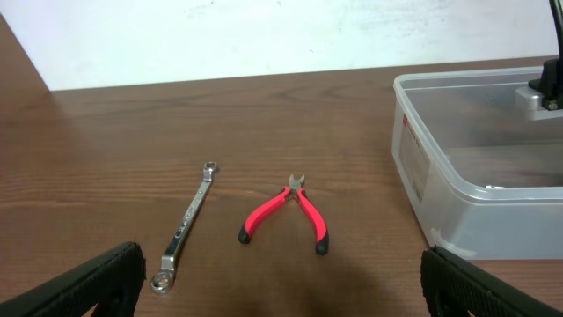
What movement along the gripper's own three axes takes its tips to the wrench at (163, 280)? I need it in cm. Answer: Left 10.7 centimeters; down 13.8 centimeters; forward 11.0 centimeters.
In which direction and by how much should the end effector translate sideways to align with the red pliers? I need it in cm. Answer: Left 1.9 centimeters.
